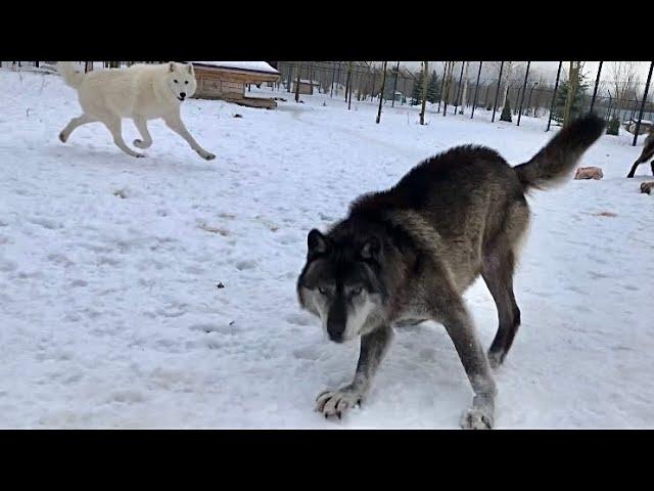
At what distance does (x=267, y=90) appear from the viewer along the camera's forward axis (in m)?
39.3

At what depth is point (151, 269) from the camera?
15.0 ft

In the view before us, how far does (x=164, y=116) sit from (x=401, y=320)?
7462mm

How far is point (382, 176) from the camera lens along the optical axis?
33.1 ft

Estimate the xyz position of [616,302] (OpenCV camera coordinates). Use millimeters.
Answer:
(2618, 513, 4566)

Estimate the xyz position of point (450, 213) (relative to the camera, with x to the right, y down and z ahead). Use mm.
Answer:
(800, -209, 3283)

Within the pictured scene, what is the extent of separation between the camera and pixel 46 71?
1978cm

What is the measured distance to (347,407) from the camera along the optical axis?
2742mm

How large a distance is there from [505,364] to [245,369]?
5.63 feet

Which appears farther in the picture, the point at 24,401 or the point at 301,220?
the point at 301,220

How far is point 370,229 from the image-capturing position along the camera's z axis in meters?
3.01

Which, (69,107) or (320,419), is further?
(69,107)

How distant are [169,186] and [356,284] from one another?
5.26 metres

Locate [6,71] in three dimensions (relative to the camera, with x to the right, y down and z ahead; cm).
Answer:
(-1105, -601, 1744)

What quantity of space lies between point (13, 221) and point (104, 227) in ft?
2.81

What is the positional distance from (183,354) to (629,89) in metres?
25.8

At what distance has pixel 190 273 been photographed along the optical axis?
15.1 ft

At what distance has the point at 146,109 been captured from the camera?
8.86 m

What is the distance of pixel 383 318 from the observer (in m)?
2.86

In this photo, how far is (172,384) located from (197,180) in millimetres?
5343

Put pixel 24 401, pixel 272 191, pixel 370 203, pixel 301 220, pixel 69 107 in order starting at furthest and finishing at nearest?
pixel 69 107 → pixel 272 191 → pixel 301 220 → pixel 370 203 → pixel 24 401

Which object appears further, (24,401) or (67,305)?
(67,305)

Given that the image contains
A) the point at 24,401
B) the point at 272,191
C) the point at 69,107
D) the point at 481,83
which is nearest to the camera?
the point at 24,401
